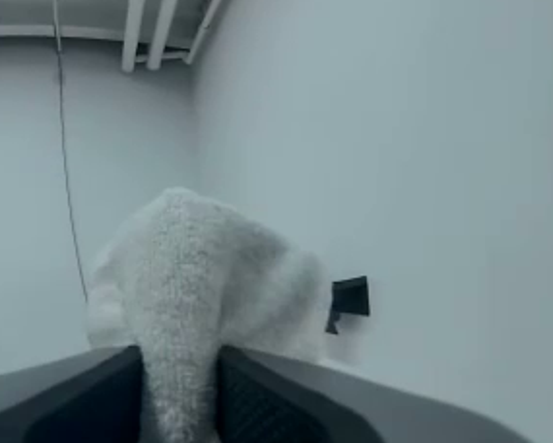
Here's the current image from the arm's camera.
### Any idea how far pixel (410, 362) is from the white cloth at pixel (195, 311)?
0.69 m

### Camera-to-white cloth at pixel (195, 311) range?
0.10 m

### How far away from the viewer does pixel (371, 10) sit?
0.66 m

### Is pixel (210, 55) less than 1.9 m from the camera?
yes

### Would you say pixel (20, 257) or pixel (334, 32) is farther from the camera?
pixel (20, 257)

### How far does the camera sit from pixel (410, 362)?
0.64 m

### Taking 2 m as the threshold, is pixel (371, 187) beyond it from the camera?
no

### Can you tell if pixel (53, 59) is more than 3 m away from the camera?
no

